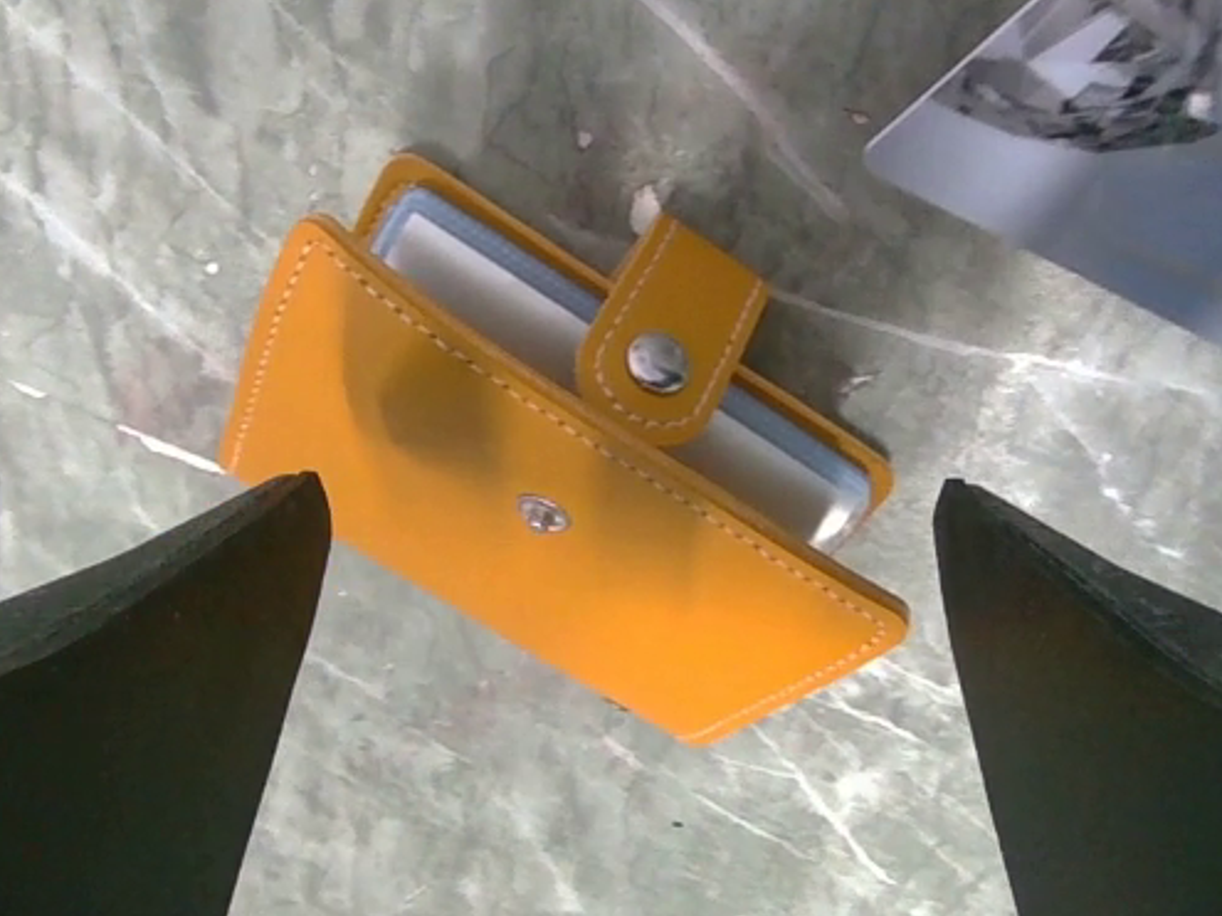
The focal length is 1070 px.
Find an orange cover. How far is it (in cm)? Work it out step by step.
Pixel: (699, 616)
Edge pixels: (284, 248), (907, 619)
Span in pixels = √((907 − 284)² + (619 − 248)²) = 725 px
Physical span ≈ 10.1 cm
Distance = focal length × physical span / span in pixels = 1070 × 10.1 / 725 = 14.9 cm
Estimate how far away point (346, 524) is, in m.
0.183
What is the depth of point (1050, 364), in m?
0.179
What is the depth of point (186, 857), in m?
0.106
